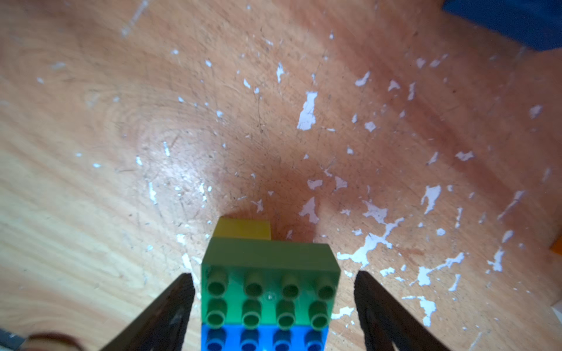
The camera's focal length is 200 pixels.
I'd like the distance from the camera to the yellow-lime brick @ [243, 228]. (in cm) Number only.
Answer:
11.3
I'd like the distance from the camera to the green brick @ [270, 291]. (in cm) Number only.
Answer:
8.9
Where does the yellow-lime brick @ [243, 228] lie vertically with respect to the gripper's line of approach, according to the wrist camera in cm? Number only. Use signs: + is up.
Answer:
1.0
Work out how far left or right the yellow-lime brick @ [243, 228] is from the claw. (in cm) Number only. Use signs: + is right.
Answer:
-1.9
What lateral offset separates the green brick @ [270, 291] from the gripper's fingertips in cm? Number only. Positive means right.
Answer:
-0.3
